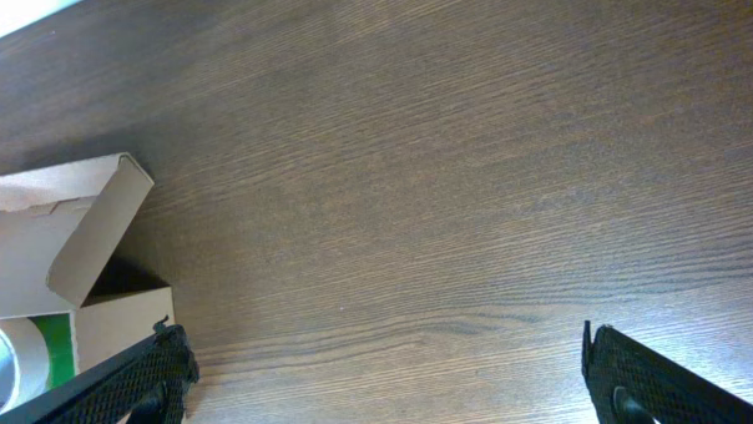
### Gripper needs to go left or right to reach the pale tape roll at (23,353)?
left

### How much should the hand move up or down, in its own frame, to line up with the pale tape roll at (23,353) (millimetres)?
down: 194

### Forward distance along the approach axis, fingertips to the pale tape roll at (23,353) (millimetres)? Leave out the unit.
184

